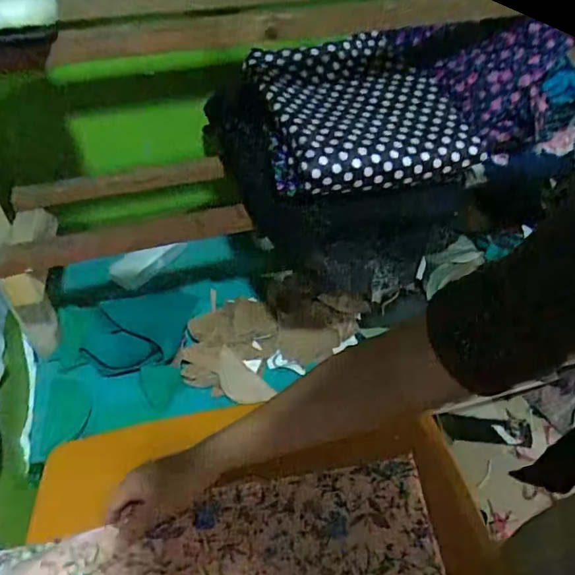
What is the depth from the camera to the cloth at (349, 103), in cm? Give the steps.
Edges: (268, 147), (485, 147)
Real span across the line of sight ≈ 27.0 cm
Apparent span = 485 − 268 = 217 px
Focal length ≈ 520 px
Distance = focal length × real span ÷ apparent span = 520 × 27.0 ÷ 217 = 64.7 cm
